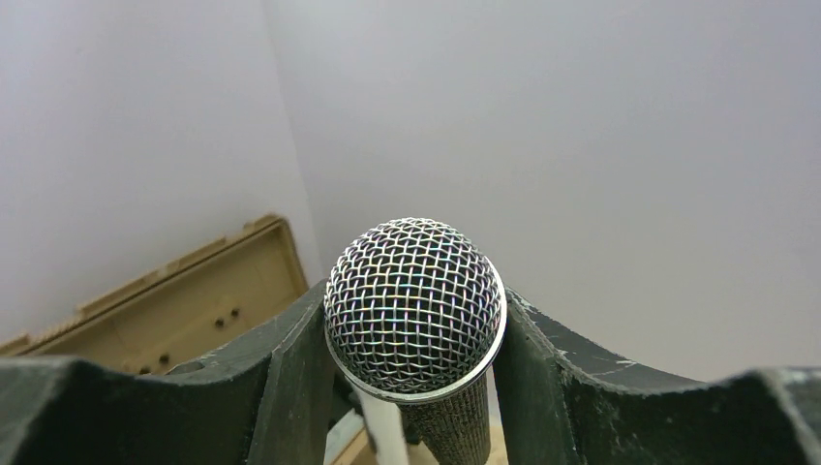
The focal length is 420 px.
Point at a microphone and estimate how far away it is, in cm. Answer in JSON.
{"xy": [414, 291], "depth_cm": 10.3}
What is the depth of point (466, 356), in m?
0.105
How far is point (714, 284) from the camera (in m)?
0.496
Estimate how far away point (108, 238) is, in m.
0.579
